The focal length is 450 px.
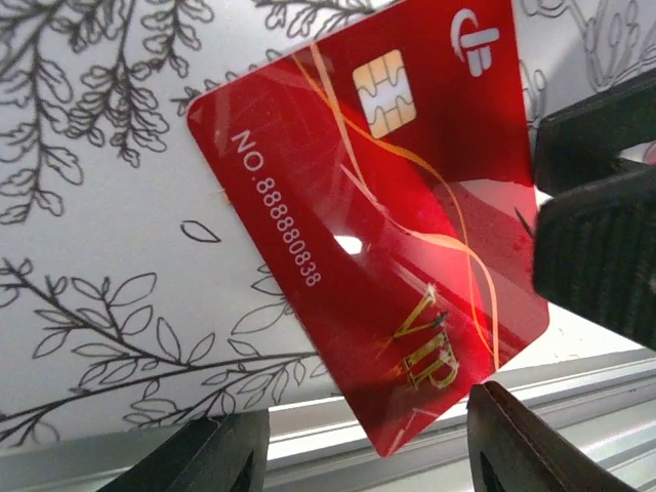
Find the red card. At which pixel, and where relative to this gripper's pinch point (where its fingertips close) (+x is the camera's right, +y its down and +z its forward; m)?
(366, 236), offset (-0.003, -0.036, -0.020)

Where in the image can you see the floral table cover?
(80, 257)

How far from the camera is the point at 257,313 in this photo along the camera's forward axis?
0.072 meters

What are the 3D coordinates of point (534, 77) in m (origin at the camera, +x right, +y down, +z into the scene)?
(0.037, -0.030, 0.077)

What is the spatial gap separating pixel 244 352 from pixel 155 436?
0.063 ft

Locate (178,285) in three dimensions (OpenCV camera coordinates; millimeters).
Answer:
(-21, 6, 64)

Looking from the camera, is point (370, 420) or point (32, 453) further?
point (370, 420)

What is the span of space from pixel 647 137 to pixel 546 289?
0.036 meters

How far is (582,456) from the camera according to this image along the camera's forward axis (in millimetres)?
58

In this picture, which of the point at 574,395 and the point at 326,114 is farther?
the point at 574,395

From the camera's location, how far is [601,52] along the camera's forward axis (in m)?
0.082

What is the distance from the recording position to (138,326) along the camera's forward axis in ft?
0.211

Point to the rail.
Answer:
(592, 384)

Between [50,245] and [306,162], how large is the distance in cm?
3.4

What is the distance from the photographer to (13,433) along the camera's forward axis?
0.063 metres

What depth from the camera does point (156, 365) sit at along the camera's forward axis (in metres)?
0.068

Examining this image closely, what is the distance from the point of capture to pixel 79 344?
0.062 metres

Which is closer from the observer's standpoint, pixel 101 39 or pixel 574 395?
pixel 101 39

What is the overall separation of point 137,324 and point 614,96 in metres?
0.084

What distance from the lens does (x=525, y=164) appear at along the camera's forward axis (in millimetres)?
84
